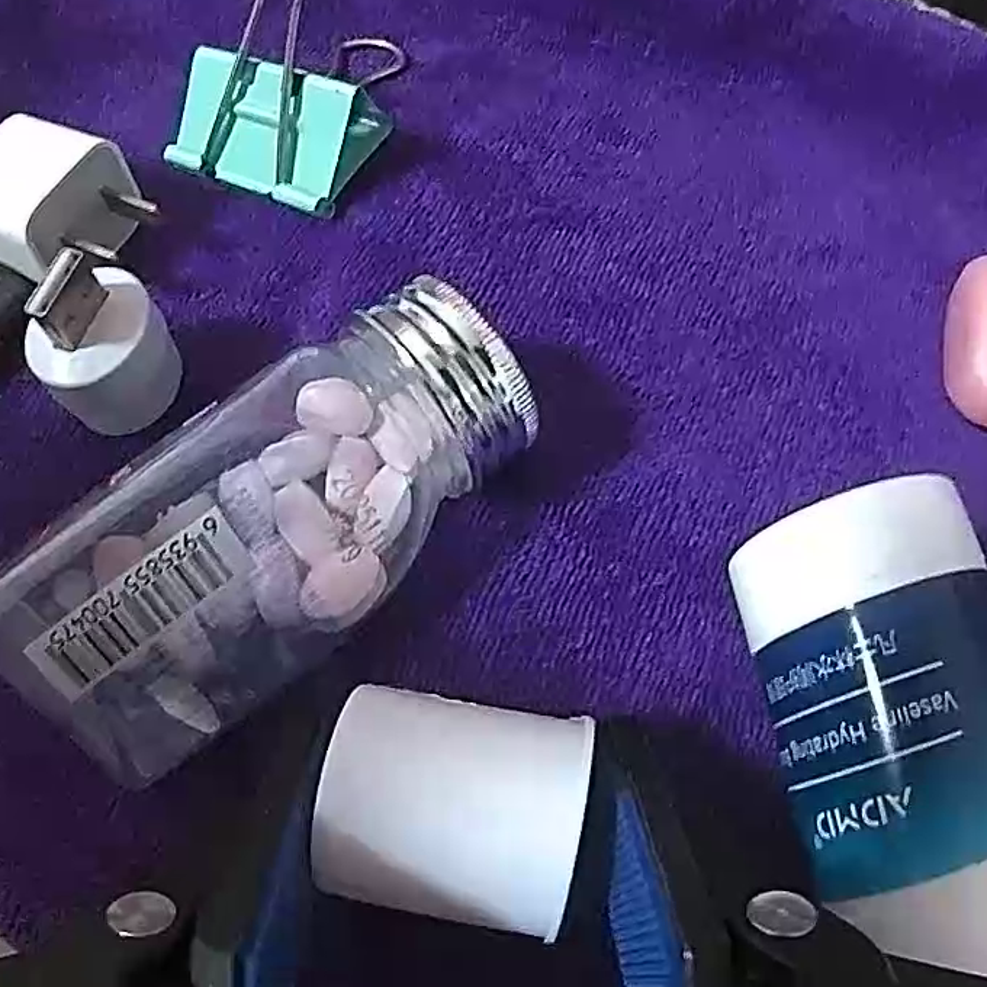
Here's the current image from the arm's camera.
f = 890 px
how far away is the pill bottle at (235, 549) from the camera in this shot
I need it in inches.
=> 4.5 in
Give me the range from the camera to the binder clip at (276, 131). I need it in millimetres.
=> 162 mm
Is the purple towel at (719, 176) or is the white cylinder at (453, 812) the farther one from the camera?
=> the purple towel
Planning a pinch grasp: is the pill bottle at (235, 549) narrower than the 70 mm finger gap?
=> yes
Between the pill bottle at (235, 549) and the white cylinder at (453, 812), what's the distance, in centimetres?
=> 4.4 cm
